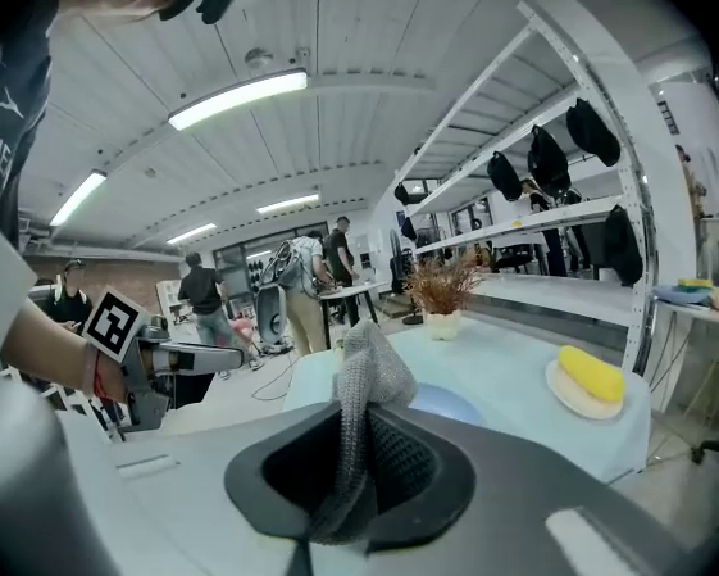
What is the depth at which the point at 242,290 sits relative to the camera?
492.7 cm

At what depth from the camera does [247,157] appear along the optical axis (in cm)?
235.4

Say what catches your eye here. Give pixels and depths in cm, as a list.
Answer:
- cloth (364, 380): 9.8 cm

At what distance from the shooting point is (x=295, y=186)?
3365 mm

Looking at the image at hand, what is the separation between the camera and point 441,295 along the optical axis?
517mm

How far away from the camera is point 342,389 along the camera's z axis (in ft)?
0.31

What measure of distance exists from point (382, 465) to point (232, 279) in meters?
5.96

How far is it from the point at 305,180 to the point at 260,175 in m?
0.83

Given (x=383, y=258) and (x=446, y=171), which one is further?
(x=383, y=258)

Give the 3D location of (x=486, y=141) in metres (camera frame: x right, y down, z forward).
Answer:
(1.179, -1.379, 1.395)

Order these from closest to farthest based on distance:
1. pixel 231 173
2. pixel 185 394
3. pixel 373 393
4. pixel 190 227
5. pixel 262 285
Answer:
pixel 373 393 → pixel 185 394 → pixel 262 285 → pixel 231 173 → pixel 190 227

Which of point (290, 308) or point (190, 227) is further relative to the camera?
point (190, 227)

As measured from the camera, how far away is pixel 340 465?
77 mm

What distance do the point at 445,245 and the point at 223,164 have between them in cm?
323.1

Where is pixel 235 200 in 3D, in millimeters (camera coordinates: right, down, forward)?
(-2369, -1719, 3177)

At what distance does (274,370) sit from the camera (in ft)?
7.14

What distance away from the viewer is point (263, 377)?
78.95 inches

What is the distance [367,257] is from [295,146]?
3285mm
